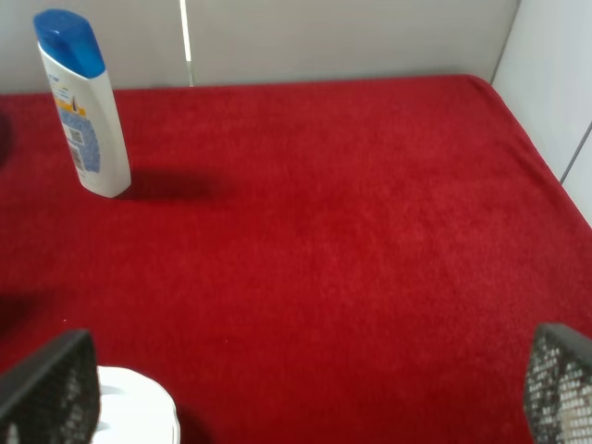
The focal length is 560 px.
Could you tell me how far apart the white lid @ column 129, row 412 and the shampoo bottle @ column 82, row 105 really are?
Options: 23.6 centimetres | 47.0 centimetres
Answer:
23.6 centimetres
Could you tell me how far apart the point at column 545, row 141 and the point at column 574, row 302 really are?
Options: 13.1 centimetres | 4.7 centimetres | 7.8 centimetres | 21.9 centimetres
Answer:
21.9 centimetres
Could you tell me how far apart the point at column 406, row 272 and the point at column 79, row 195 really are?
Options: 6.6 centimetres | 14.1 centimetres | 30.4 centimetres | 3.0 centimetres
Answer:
30.4 centimetres
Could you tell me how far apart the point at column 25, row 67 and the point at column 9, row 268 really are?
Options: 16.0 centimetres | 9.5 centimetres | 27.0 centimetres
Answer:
27.0 centimetres
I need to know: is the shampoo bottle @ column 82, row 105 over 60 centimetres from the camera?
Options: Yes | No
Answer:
No
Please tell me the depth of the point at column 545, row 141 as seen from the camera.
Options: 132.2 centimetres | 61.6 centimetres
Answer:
61.6 centimetres
